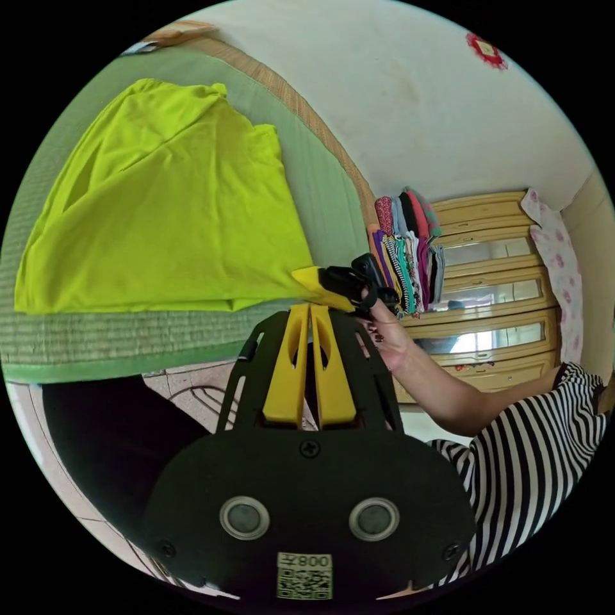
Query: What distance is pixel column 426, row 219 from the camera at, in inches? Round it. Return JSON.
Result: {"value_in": 58}
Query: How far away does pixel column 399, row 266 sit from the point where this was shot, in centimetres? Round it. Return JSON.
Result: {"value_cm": 100}
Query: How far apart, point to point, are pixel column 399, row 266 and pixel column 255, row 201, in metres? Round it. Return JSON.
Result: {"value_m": 0.97}
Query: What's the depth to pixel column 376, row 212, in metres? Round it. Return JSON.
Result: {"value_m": 1.58}
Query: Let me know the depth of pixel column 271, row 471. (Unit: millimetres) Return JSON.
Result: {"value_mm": 40}
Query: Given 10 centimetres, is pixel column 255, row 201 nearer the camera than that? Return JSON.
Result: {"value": false}
